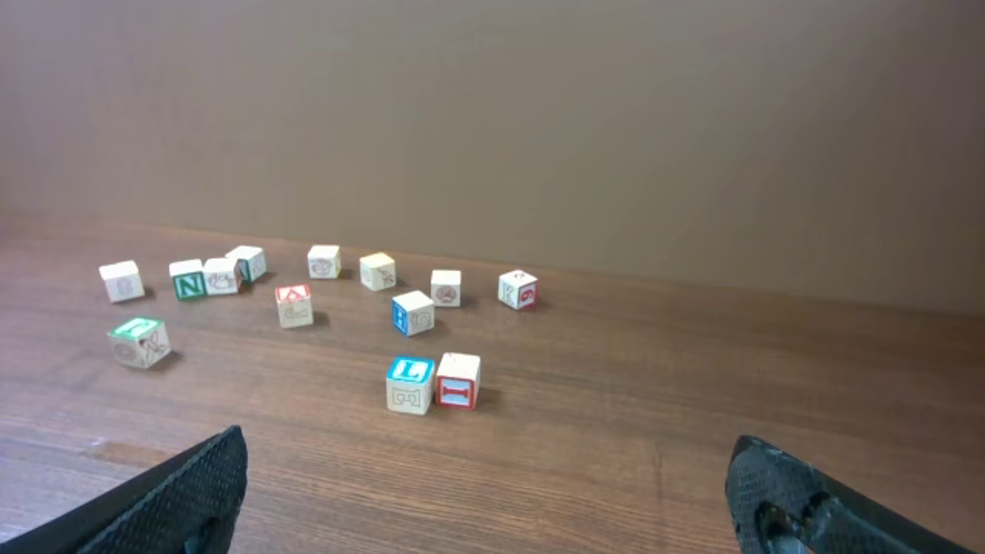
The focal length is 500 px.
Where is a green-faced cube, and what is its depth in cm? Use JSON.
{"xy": [186, 270], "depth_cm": 51.5}
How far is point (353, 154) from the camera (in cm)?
61.3
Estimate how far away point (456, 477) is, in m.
0.33
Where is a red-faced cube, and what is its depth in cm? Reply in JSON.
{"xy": [456, 391], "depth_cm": 38.0}
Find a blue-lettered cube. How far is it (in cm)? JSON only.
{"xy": [411, 370], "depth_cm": 37.8}
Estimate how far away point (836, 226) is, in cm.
55.5
